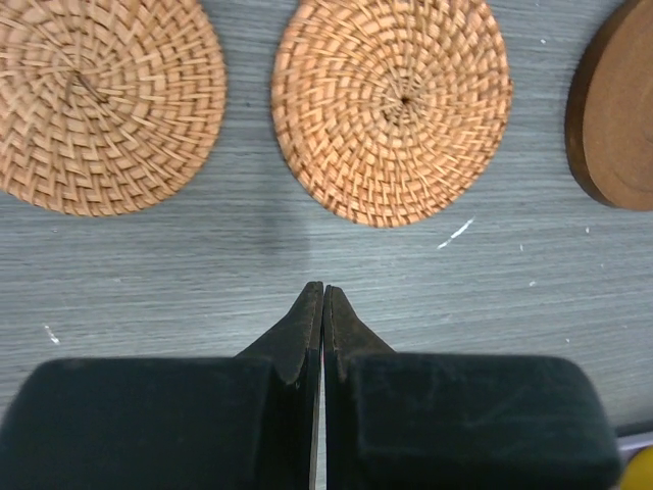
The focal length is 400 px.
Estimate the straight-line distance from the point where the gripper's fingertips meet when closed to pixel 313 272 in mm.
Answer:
36

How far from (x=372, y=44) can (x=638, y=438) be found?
1.052 ft

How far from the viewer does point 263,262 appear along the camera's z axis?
0.584 ft

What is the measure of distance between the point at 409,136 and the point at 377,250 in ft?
0.177

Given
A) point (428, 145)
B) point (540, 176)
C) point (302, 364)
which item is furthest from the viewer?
point (540, 176)

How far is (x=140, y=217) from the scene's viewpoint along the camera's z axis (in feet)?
0.522

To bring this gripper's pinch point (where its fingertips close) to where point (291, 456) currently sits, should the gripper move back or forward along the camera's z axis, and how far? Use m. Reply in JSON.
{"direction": "back", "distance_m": 0.089}

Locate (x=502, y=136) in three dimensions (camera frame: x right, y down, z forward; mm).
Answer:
(82, -51, 185)

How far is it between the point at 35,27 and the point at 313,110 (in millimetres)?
96

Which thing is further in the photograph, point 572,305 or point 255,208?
point 572,305

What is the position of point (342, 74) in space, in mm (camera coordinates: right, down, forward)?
(6, -68, 157)

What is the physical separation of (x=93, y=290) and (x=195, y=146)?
0.073 meters

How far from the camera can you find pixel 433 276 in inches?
7.98

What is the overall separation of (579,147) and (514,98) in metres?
0.041

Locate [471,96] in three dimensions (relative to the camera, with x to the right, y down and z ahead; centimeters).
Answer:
(6.3, -6.5, 17.2)

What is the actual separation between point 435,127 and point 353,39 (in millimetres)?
50

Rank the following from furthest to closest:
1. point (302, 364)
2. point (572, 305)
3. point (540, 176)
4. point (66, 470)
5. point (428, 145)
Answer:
point (572, 305)
point (540, 176)
point (428, 145)
point (302, 364)
point (66, 470)

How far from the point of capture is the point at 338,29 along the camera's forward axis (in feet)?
0.498

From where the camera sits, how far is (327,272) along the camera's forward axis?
18.7cm

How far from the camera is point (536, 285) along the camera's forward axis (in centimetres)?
22.2

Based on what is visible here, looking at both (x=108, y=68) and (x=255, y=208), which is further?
(x=255, y=208)

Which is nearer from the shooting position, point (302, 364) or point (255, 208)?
point (302, 364)

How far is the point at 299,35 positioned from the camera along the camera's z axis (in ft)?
0.491

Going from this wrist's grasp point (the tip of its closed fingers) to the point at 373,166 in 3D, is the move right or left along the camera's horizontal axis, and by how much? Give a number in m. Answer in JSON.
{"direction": "right", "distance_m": 0.022}

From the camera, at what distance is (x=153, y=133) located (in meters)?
0.146

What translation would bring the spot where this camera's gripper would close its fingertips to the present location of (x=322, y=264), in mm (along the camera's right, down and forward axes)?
(0, -9, 36)

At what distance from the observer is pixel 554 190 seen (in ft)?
0.676
